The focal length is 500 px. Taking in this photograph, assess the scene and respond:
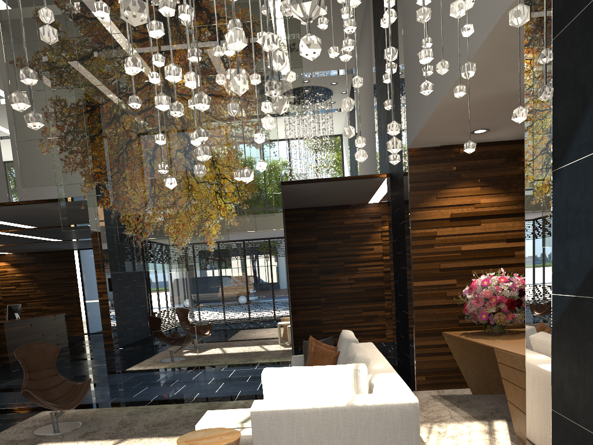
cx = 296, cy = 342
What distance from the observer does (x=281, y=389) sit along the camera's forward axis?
128 inches

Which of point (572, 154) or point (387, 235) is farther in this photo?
point (387, 235)

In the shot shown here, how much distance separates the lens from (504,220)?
18.6ft

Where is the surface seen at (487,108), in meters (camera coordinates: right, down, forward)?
(1.66, -2.04, 4.34)

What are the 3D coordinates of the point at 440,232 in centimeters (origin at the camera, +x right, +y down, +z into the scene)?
(165, -126, 571)

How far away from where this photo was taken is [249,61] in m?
5.98

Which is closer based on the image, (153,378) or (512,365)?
(512,365)

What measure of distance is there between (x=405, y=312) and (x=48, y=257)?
1382 cm

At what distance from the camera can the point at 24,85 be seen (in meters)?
6.12

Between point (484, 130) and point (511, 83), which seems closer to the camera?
point (511, 83)

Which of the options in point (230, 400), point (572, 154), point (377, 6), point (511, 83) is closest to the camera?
point (572, 154)

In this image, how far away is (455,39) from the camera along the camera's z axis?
3.60m

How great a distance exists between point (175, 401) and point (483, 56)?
4.88 m

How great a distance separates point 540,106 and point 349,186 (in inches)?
223

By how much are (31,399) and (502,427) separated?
4511mm

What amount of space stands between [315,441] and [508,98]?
10.7ft

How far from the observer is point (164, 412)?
18.9ft

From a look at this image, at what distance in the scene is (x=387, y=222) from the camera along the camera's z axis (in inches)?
390

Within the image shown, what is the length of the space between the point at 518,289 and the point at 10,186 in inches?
273

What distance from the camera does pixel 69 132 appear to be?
6181mm

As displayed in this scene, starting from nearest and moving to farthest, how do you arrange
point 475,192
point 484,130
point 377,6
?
point 484,130 → point 475,192 → point 377,6

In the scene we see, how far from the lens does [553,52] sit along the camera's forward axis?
7.19ft

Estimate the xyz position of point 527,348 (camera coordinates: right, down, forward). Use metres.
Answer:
(1.23, 0.03, 2.66)
